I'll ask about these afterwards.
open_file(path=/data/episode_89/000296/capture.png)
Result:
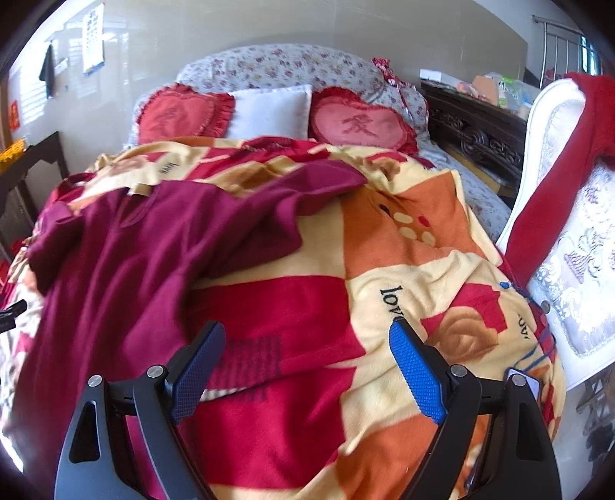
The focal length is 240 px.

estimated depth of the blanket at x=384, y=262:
27.8 cm
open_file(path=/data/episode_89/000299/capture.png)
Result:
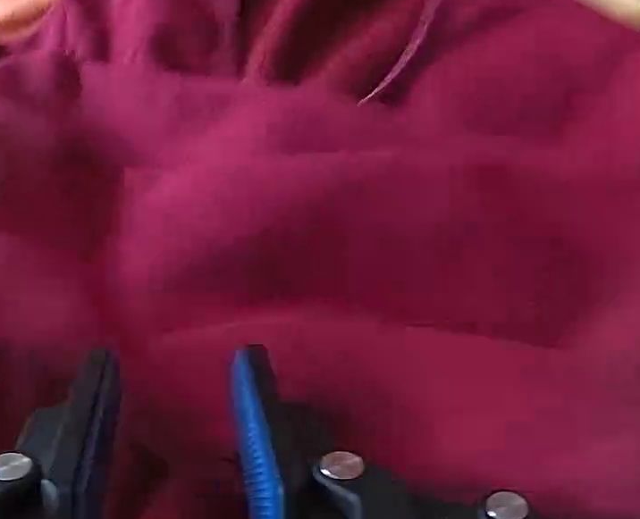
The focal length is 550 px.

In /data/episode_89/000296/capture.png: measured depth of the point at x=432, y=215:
42.1 cm
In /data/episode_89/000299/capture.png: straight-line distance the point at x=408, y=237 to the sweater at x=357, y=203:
1.8 cm
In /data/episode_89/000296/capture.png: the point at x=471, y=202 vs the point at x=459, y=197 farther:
the point at x=471, y=202
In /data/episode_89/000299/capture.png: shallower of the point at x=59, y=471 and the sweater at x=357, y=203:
the point at x=59, y=471
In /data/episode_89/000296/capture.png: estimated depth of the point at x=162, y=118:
62.6 cm
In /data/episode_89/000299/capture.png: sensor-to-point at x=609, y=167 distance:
15.2 cm
